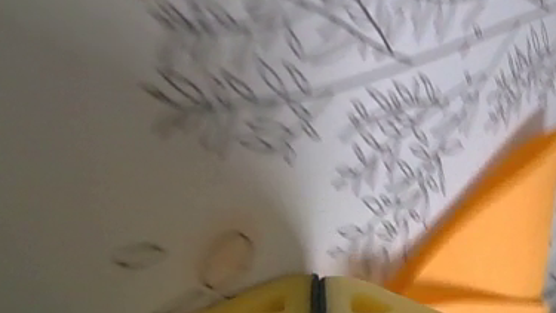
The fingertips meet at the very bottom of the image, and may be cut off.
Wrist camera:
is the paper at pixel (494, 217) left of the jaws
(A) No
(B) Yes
(A)
